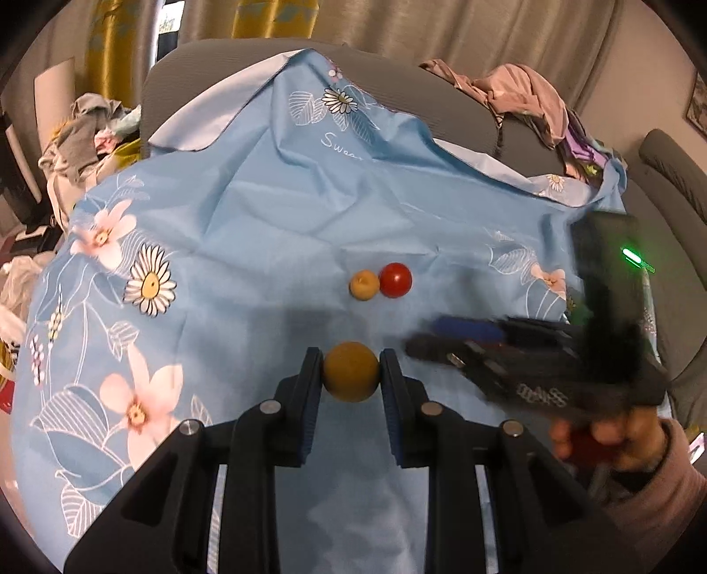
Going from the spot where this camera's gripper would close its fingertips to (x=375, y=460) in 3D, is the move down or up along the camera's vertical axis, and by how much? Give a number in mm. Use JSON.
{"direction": "down", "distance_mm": 80}

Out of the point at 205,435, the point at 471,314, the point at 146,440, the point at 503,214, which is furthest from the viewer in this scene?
the point at 503,214

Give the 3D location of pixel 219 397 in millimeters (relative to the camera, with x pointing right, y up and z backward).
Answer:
(-92, -74, -158)

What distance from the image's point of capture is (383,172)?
42.5 cm

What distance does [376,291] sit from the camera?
0.795 ft

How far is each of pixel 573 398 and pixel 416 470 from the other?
0.122 m

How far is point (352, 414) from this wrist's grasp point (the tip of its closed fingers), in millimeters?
65

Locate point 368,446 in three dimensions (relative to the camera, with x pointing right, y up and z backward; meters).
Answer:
(0.009, -0.106, -0.161)

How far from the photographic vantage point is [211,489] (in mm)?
52

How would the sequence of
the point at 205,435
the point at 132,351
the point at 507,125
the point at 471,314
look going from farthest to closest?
the point at 507,125
the point at 471,314
the point at 132,351
the point at 205,435

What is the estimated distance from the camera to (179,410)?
0.142 meters

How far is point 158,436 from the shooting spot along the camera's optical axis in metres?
0.125

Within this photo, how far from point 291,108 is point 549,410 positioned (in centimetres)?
47.0

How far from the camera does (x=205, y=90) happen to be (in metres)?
0.308

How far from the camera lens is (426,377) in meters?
0.213

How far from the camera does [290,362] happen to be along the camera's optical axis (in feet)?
0.606

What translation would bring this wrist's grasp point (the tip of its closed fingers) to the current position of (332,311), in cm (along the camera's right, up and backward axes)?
(-1.5, 1.8, -6.3)

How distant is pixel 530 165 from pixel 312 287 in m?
0.663

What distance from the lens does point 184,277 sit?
0.192m

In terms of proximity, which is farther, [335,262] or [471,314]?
[471,314]

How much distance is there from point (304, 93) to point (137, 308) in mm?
405

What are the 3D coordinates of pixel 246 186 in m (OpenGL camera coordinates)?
(-0.136, 0.128, -0.304)

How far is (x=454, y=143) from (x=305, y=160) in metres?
0.339

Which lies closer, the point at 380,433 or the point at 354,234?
the point at 380,433

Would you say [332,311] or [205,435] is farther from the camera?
[332,311]

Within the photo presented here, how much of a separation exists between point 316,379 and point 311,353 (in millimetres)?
15

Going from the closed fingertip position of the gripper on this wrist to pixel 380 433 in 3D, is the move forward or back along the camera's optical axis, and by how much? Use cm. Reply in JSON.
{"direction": "forward", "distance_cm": 3.6}
